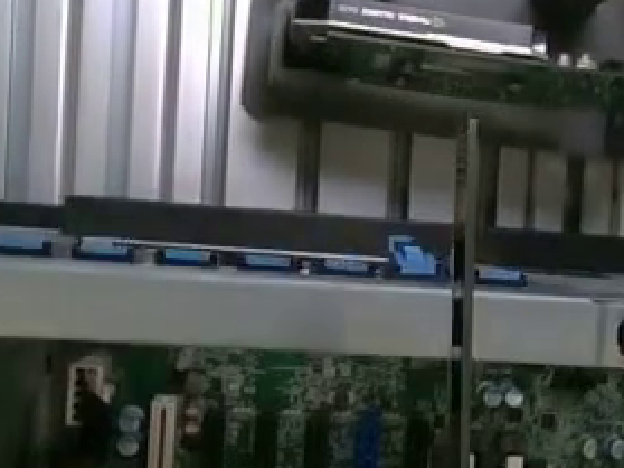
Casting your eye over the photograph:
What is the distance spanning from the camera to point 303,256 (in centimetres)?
35.5

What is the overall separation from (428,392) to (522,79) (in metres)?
0.138

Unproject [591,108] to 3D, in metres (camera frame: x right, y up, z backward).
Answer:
(0.115, 0.051, -0.354)

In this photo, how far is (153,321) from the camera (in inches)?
8.20

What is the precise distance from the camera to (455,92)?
0.360 metres

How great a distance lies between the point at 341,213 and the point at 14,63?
5.72 inches

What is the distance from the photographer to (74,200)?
0.351 m

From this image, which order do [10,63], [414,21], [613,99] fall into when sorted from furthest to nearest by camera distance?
[10,63] > [613,99] > [414,21]

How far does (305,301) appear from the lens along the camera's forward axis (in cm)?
21.1

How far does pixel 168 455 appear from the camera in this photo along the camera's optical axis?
13.83 inches

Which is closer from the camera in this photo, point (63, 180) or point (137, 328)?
point (137, 328)

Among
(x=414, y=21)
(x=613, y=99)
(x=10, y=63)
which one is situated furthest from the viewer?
(x=10, y=63)

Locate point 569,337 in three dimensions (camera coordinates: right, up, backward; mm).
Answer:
(65, -26, -218)

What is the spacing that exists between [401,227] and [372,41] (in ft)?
0.312

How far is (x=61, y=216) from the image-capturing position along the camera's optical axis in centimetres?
36.0

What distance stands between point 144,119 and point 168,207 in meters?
0.042

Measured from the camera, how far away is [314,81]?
13.84 inches

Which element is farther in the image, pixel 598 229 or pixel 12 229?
pixel 598 229

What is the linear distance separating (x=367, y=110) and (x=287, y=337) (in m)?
0.178

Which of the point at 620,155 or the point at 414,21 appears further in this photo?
the point at 620,155

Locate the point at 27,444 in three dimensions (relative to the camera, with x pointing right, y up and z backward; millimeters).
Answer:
(-103, -77, -326)

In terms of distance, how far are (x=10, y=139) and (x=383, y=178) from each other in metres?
0.153

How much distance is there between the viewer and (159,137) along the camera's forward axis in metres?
0.370
